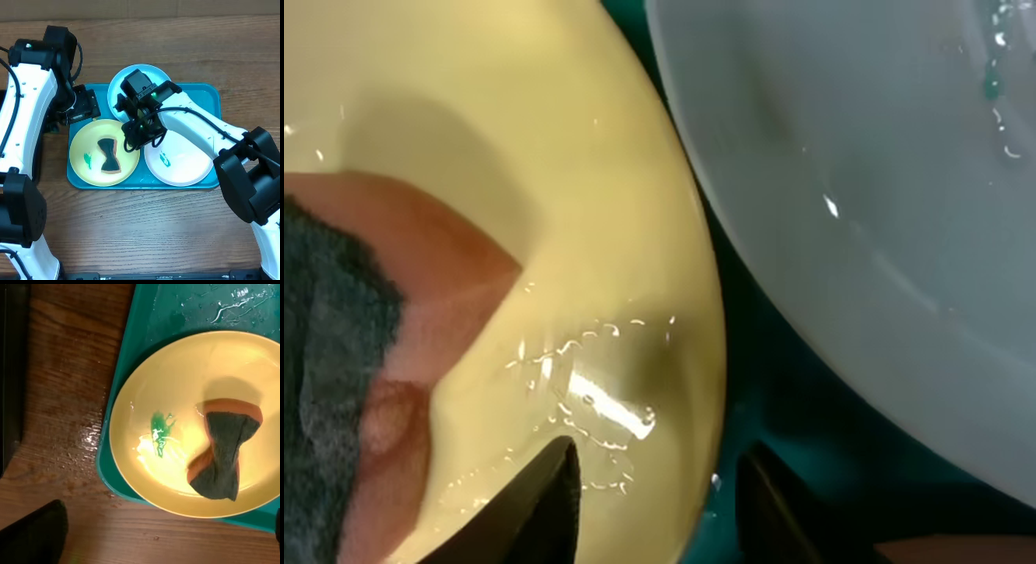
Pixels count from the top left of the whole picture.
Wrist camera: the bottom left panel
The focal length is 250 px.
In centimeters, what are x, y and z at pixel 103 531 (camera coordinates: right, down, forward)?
(-4.4, 13.0, 31.2)

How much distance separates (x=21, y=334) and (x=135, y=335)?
85mm

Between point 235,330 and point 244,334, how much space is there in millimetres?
12

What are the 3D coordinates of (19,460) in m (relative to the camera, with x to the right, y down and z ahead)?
(-0.121, 0.037, 0.273)

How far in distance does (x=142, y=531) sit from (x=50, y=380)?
20.2cm

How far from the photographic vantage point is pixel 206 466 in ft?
0.764

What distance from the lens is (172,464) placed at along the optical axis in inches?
9.98

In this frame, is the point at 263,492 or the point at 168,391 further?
the point at 263,492

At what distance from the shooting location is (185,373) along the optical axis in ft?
0.693

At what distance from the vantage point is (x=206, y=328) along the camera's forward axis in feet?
0.642

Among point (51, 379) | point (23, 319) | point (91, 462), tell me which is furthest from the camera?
point (91, 462)

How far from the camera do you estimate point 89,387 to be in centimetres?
23.0

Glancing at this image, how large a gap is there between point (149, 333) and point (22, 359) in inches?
4.13

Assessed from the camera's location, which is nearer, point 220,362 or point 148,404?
point 220,362

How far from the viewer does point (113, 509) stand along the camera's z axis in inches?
11.58

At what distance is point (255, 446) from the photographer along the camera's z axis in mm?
235

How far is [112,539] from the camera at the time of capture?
0.317 meters
